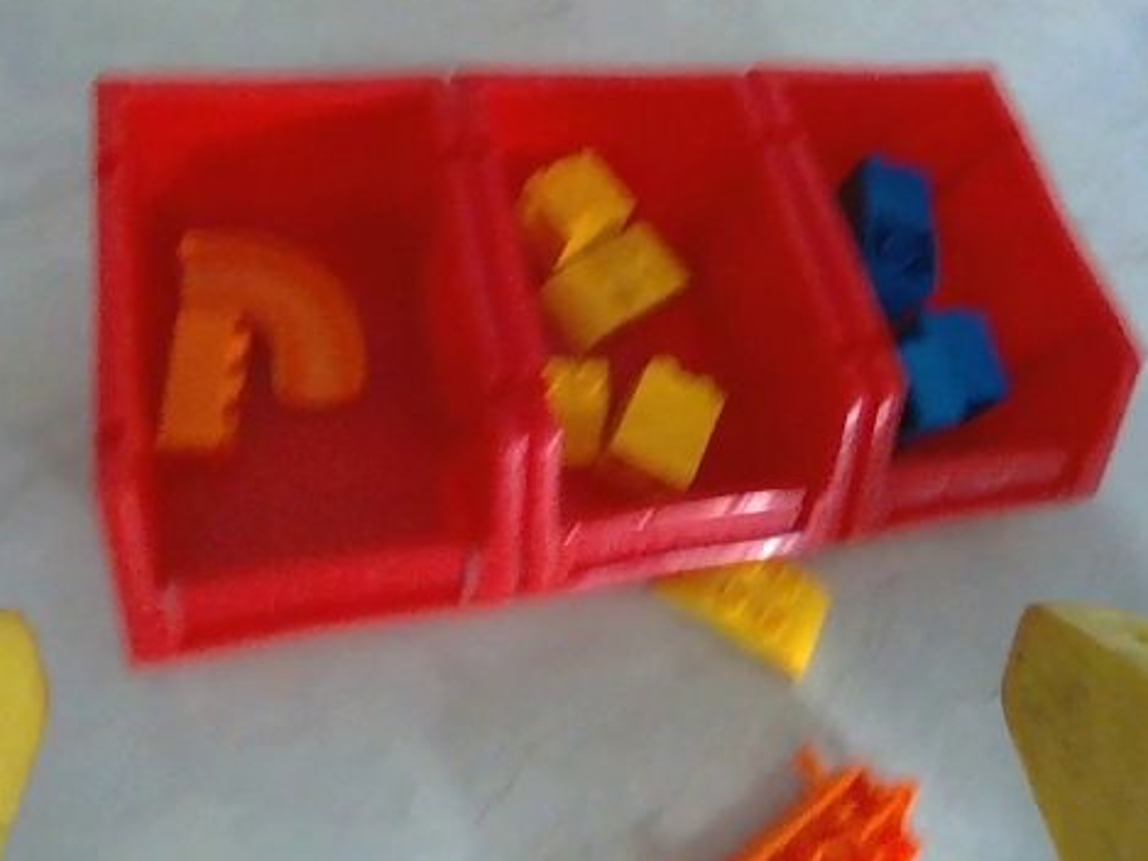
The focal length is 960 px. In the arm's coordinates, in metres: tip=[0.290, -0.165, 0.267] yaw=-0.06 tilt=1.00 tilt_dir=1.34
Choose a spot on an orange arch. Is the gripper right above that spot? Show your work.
Orange arch: pixel (280, 319)
Spot straight below the gripper: (322, 794)
Offset right in the picture: about -0.030 m
Offset up in the picture: about 0.155 m
Picture right, in the arm's axes = (cos(yaw), sin(yaw)) = (cos(-0.06), sin(-0.06)) = (0.998, -0.060)
Picture up, in the arm's axes = (-sin(yaw), cos(yaw)) = (0.060, 0.998)
Move = offset right * picture right + offset up * picture up = -0.030 * (0.998, -0.060) + 0.155 * (0.060, 0.998) = (-0.021, 0.156) m
Target = tip + move = (0.290, -0.165) + (-0.021, 0.156) = (0.269, -0.009) m
Distance to move = sqrt((-0.021)^2 + 0.156^2) = 0.157 m
Lined up (within 0.02 m)? 0.157 >= 0.02, so no
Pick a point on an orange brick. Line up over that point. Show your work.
Orange brick: pixel (199, 382)
Spot straight below the gripper: (322, 794)
Offset right in the picture: about -0.053 m
Offset up in the picture: about 0.121 m
Picture right, in the arm's axes = (cos(yaw), sin(yaw)) = (cos(-0.06), sin(-0.06)) = (0.998, -0.060)
Picture up, in the arm's axes = (-sin(yaw), cos(yaw)) = (0.060, 0.998)
Move = offset right * picture right + offset up * picture up = -0.053 * (0.998, -0.060) + 0.121 * (0.060, 0.998) = (-0.046, 0.124) m
Target = tip + move = (0.290, -0.165) + (-0.046, 0.124) = (0.244, -0.041) m
Distance to move = sqrt((-0.046)^2 + 0.124^2) = 0.132 m
Already lined up (within 0.02 m)? 0.132 >= 0.02, so no
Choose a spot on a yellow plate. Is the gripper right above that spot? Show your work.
Yellow plate: pixel (750, 607)
Spot straight below the gripper: (322, 794)
Offset right in the picture: about 0.144 m
Offset up in the picture: about 0.060 m
Picture right, in the arm's axes = (cos(yaw), sin(yaw)) = (cos(-0.06), sin(-0.06)) = (0.998, -0.060)
Picture up, in the arm's axes = (-sin(yaw), cos(yaw)) = (0.060, 0.998)
Move = offset right * picture right + offset up * picture up = 0.144 * (0.998, -0.060) + 0.060 * (0.060, 0.998) = (0.147, 0.051) m
Target = tip + move = (0.290, -0.165) + (0.147, 0.051) = (0.437, -0.114) m
Distance to move = sqrt(0.147^2 + 0.051^2) = 0.156 m
Lined up (within 0.02 m)? 0.156 >= 0.02, so no
